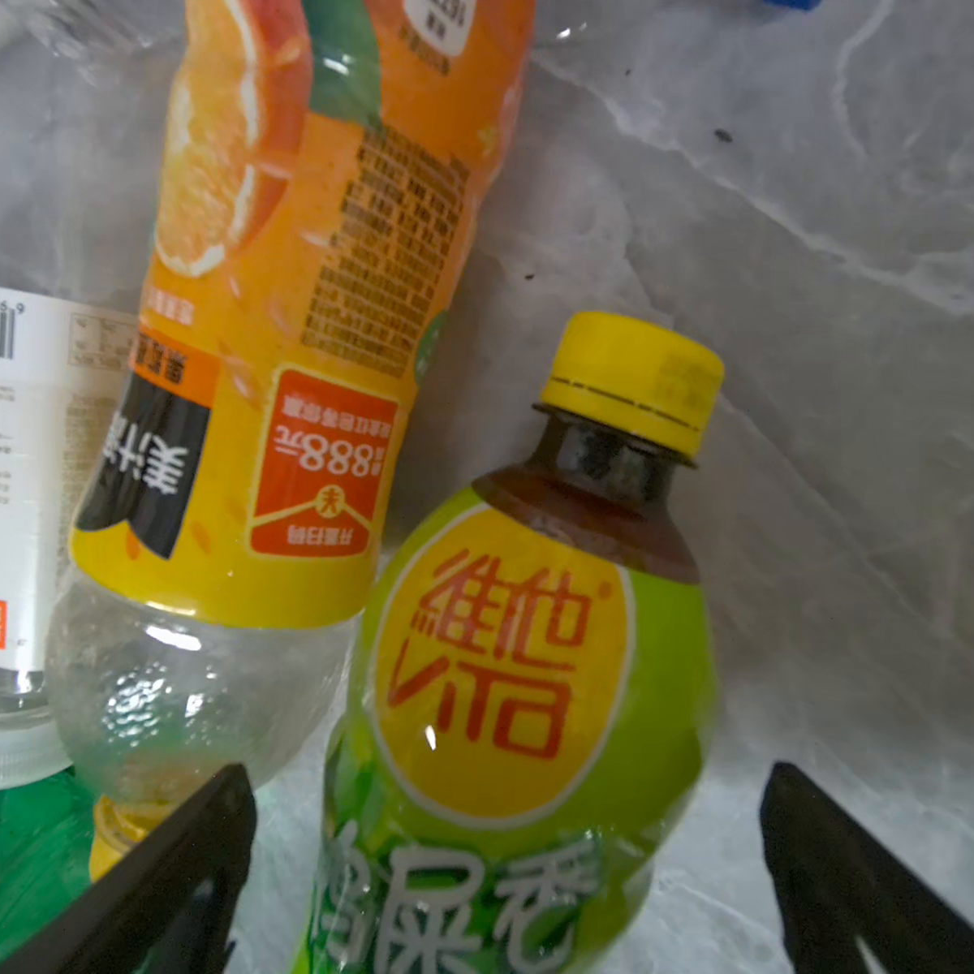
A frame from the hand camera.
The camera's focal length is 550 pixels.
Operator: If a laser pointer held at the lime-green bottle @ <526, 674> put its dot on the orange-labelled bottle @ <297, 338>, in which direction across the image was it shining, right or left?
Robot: Left.
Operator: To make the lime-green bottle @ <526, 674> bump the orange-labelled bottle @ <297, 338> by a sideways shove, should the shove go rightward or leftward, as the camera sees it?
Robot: Leftward.
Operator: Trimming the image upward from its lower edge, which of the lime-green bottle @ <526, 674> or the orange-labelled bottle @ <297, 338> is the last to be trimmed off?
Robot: The orange-labelled bottle.
